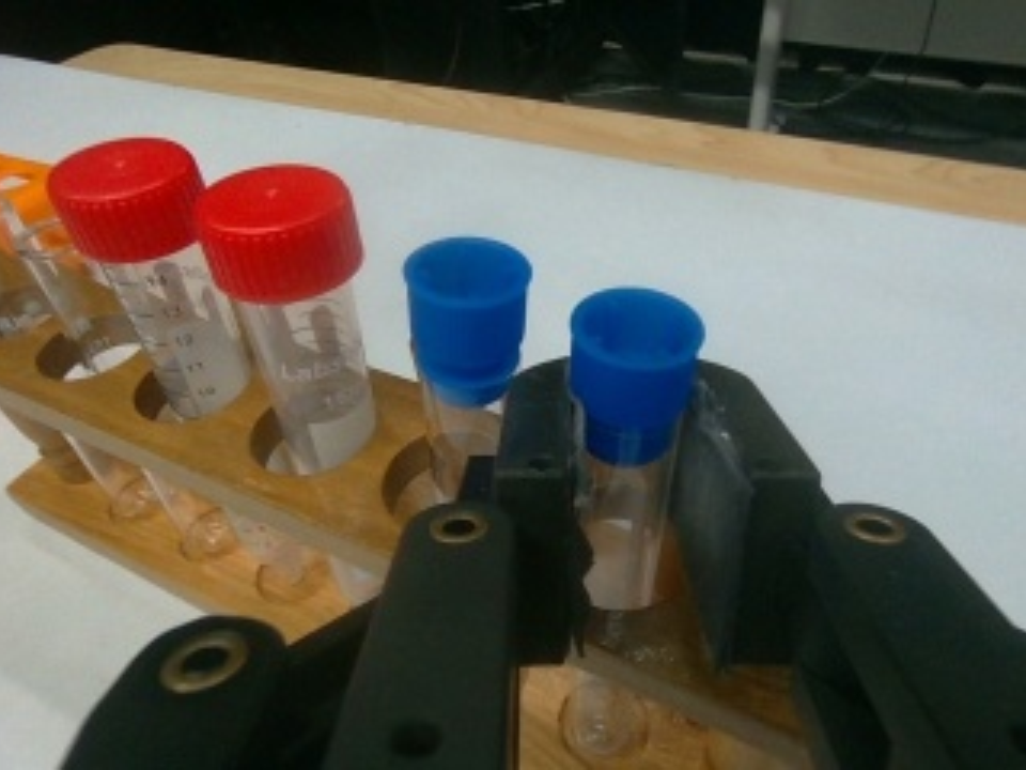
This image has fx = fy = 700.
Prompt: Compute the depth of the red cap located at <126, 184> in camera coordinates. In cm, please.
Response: 10.0cm

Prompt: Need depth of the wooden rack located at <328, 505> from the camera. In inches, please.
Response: 4.5in

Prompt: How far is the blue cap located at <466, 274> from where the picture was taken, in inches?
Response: 3.1in

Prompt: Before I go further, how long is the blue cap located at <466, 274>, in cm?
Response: 2.0cm

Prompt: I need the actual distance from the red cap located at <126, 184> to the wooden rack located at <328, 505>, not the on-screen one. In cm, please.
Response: 5.6cm

